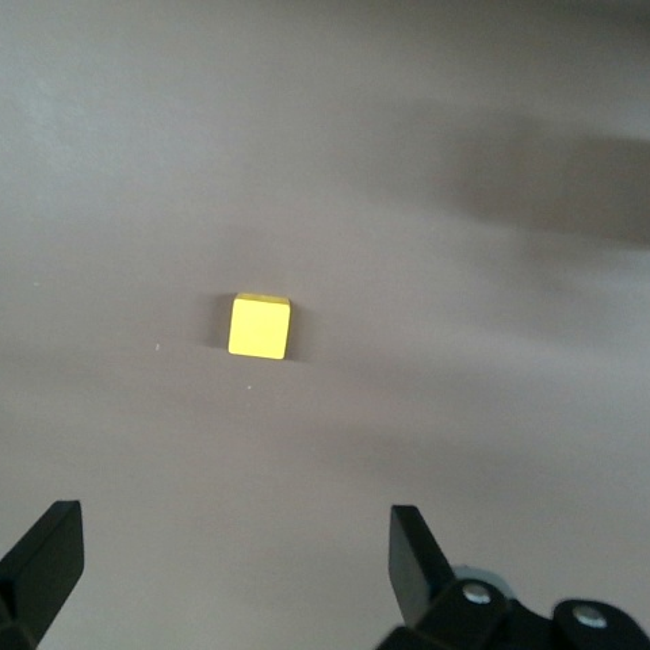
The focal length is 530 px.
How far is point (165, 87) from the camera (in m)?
0.469
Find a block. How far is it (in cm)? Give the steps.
Pixel: (260, 328)
Edges: (256, 356), (263, 295)
Span in pixels = √((263 - 256)² + (356 - 295)²) = 61 px
Real span ≈ 5.4 cm
Depth = focal length · real span / span in pixels = 530 · 5.4 / 61 = 46.9 cm
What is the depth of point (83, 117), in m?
0.474
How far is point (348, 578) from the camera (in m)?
0.558
